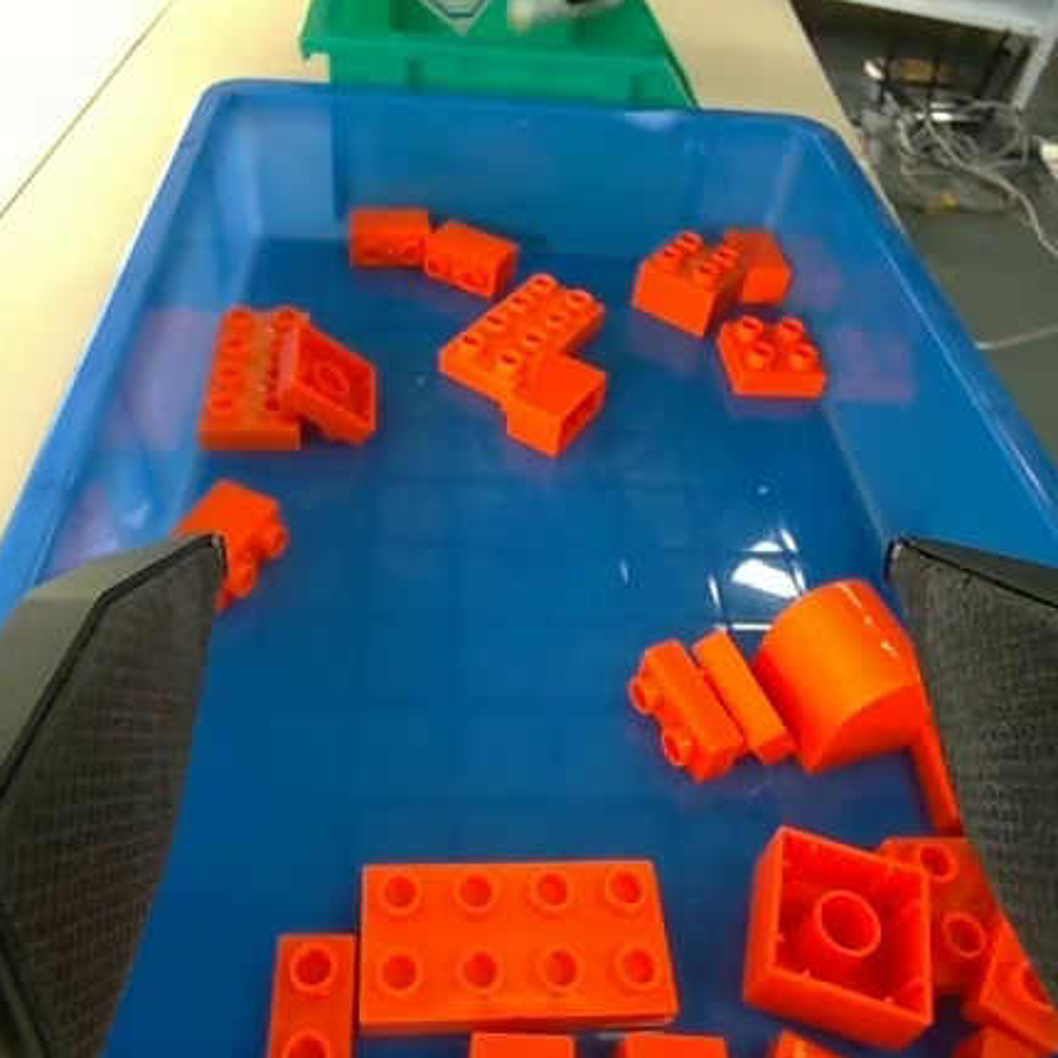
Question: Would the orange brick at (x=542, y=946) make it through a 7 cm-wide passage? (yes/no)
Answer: yes

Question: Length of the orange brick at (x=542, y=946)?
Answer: 5.8 cm

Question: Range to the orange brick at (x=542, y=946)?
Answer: 18.1 cm

